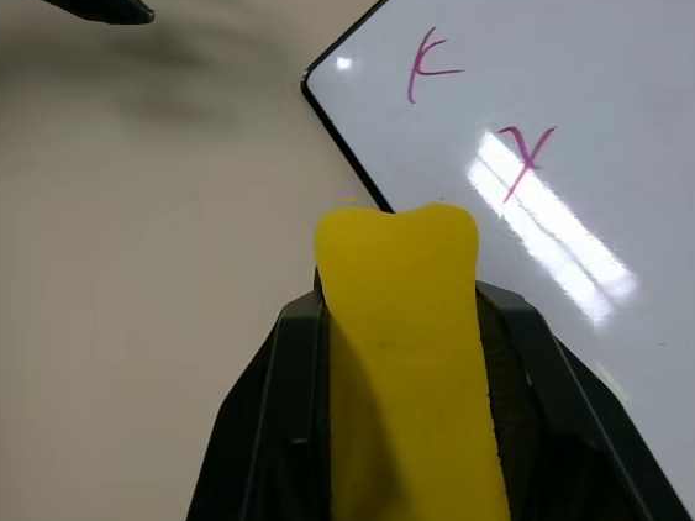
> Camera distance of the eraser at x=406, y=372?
8.0 cm
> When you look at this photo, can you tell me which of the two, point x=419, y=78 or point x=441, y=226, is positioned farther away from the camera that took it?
point x=419, y=78
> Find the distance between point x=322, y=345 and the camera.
7.6 cm
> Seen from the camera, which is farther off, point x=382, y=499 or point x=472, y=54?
point x=472, y=54
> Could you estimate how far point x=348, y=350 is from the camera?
8.2 cm
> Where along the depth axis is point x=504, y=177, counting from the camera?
18.8 cm
